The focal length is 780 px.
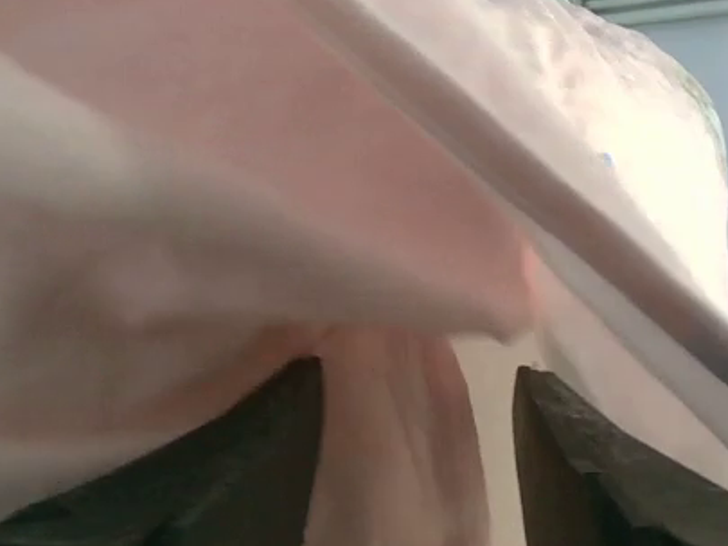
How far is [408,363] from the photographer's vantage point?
0.475ft

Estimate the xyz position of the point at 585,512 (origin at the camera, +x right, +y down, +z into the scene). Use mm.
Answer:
(25, 27, 86)

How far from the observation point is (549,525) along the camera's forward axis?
0.356 feet

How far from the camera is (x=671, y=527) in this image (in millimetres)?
69

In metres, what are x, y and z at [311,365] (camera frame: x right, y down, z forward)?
(-0.009, 0.017, 0.138)

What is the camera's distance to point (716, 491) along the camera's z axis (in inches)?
3.26

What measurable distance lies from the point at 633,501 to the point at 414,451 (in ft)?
0.220

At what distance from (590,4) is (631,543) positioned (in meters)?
0.862

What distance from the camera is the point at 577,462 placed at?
0.304ft

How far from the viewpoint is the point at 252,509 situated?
0.335 ft

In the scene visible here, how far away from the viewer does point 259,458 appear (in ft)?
0.333

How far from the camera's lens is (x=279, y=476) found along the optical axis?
0.114m

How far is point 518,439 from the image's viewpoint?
0.138 metres

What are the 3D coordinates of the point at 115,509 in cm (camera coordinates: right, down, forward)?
(-2.5, 2.4, 8.1)
